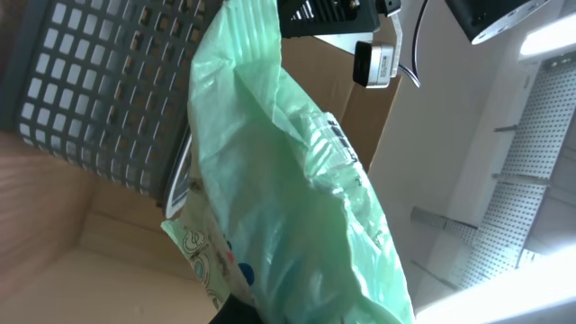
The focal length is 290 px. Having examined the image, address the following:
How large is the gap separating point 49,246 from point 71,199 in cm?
11.5

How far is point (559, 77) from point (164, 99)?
225.9 cm

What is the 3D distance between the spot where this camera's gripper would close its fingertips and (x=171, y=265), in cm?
84.2

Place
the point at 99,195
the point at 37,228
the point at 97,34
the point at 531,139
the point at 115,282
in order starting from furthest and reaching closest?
the point at 531,139 → the point at 99,195 → the point at 115,282 → the point at 37,228 → the point at 97,34

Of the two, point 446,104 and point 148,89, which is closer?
point 148,89

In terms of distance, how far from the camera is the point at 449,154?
2298 millimetres

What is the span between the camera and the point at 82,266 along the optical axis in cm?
73.4

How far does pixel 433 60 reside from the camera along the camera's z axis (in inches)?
85.44

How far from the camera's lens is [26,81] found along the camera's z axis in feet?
1.310

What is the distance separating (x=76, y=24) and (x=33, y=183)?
0.330 m

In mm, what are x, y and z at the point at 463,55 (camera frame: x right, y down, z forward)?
(1349, -797, 2186)

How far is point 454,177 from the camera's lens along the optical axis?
2.326 metres

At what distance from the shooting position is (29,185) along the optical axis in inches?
21.15

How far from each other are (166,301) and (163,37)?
1.999 ft

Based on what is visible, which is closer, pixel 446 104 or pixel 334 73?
pixel 334 73

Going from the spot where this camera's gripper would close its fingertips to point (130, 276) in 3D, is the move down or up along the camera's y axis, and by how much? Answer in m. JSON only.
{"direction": "down", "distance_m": 0.269}

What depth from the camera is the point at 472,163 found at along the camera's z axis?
7.202 ft

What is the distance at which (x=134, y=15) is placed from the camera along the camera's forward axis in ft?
1.314

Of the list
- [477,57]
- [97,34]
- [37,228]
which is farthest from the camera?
[477,57]

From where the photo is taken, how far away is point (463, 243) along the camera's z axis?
196.9 cm

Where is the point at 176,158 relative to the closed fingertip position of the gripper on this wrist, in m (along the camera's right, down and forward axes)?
(-0.147, -0.038, 0.301)

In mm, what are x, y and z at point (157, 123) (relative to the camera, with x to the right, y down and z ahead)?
(-177, -52, 405)

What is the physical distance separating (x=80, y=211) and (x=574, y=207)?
2256 mm

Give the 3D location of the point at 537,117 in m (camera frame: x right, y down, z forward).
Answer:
(1.541, -0.265, 1.765)

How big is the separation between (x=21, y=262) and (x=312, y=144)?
30.83 inches

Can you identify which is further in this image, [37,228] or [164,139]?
[37,228]

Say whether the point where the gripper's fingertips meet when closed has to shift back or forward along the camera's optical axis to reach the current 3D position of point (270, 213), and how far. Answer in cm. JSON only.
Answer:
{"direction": "back", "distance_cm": 1.8}
